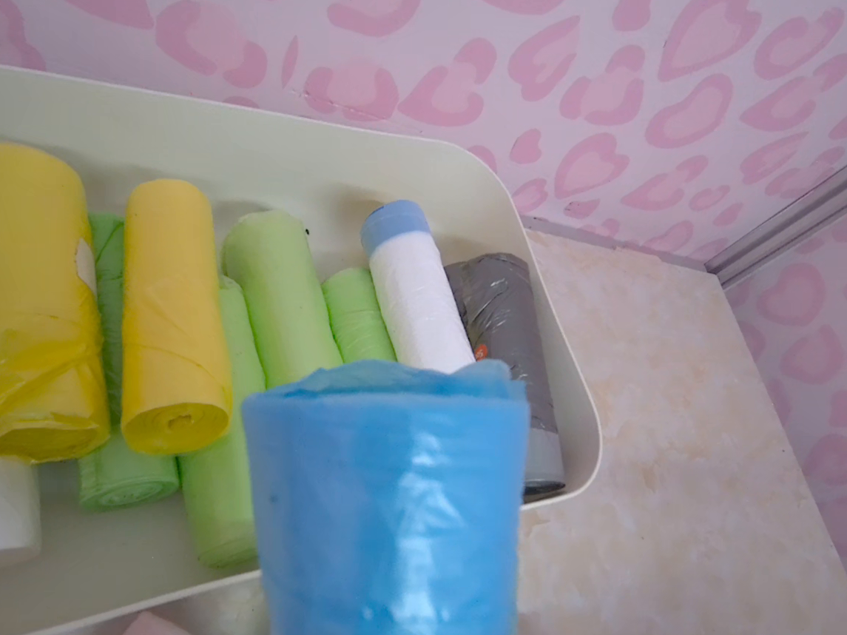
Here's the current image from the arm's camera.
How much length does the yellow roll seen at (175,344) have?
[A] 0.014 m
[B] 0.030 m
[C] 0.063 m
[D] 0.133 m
D
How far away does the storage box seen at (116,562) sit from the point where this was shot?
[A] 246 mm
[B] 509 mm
A
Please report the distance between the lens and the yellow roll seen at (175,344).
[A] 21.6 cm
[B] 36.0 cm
A
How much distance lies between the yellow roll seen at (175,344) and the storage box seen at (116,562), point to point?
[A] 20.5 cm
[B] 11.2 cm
B
